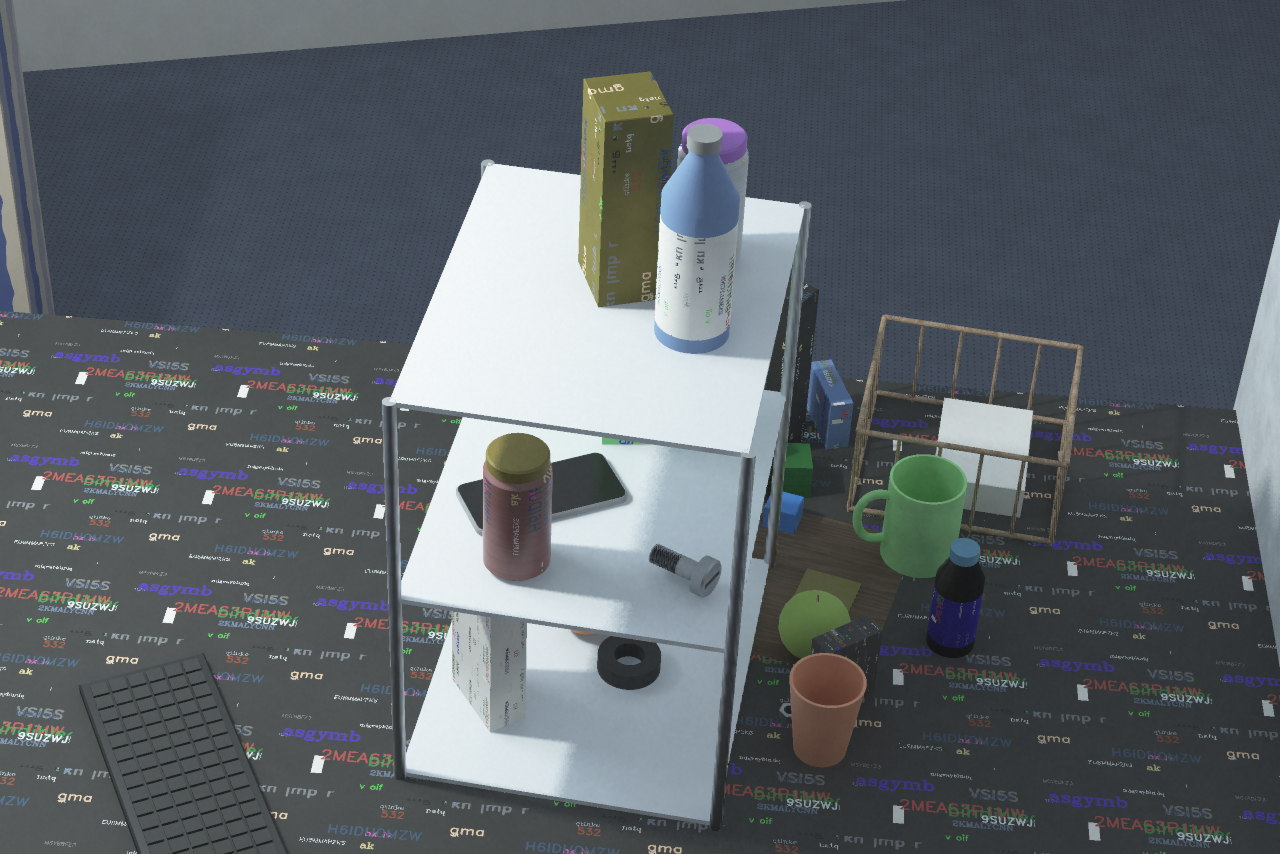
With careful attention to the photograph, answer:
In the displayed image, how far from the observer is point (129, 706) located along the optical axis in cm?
249.4

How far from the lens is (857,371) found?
14.036 feet

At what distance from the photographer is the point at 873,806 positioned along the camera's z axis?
2453 millimetres

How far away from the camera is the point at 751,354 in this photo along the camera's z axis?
223.5cm

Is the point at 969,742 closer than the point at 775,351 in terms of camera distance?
Yes

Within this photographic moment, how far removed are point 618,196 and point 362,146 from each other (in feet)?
8.62

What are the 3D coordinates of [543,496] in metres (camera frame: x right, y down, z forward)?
(-0.088, 0.063, 2.274)

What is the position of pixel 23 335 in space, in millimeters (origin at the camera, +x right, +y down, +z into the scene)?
(-738, -110, 2985)

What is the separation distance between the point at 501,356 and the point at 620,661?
49.1 cm

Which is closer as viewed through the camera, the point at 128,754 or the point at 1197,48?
the point at 128,754

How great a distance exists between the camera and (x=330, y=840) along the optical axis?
2391mm

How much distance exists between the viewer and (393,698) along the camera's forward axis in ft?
7.82

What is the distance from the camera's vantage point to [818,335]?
4.35 m

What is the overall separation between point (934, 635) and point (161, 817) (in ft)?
2.67

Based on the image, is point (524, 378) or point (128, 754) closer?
point (524, 378)

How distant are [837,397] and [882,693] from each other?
0.41 meters

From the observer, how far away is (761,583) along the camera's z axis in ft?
8.82
